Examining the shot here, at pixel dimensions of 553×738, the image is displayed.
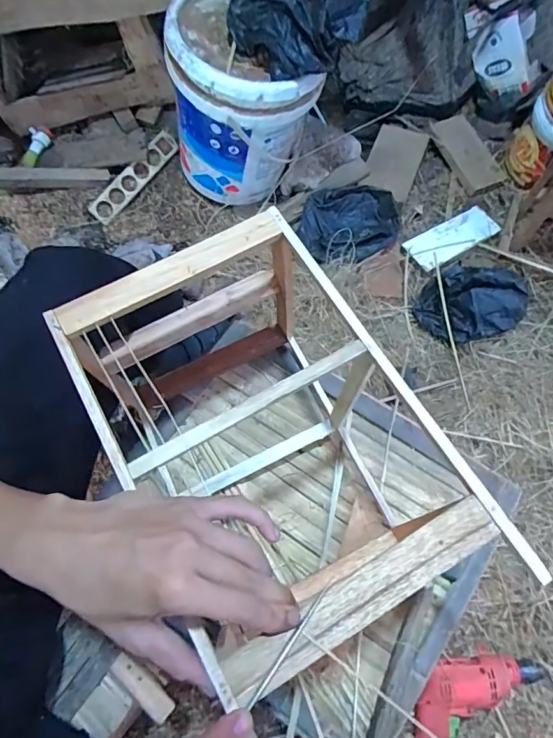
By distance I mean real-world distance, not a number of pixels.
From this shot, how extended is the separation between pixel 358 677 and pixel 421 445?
0.846ft

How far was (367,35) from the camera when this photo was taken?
4.038ft

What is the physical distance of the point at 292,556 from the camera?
1.719 ft

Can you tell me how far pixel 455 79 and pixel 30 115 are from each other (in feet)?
3.498

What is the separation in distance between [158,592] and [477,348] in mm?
917

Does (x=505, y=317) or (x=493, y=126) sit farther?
(x=493, y=126)

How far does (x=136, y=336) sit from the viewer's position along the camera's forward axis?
1.550 ft

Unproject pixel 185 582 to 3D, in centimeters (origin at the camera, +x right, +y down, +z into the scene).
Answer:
(-4.9, 11.6, 25.6)

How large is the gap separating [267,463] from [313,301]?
20.88 inches

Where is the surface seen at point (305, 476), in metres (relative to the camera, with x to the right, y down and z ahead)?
(0.034, 0.127, 0.555)

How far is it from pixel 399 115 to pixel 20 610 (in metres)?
1.307

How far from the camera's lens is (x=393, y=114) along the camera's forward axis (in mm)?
1221

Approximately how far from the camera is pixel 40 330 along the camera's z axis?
1.478ft

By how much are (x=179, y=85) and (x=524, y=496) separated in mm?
997

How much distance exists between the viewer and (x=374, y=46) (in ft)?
4.048

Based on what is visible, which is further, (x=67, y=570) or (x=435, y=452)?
(x=435, y=452)

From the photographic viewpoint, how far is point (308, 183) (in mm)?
1142

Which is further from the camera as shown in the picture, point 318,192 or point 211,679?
point 318,192

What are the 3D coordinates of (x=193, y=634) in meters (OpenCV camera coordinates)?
(-0.051, 0.164, 0.289)

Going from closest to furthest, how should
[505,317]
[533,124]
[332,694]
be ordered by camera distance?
[332,694] < [505,317] < [533,124]

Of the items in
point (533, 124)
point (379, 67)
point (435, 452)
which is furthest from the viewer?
point (379, 67)

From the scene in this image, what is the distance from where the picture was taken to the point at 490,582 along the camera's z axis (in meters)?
0.829

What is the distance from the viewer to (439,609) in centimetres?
50.3
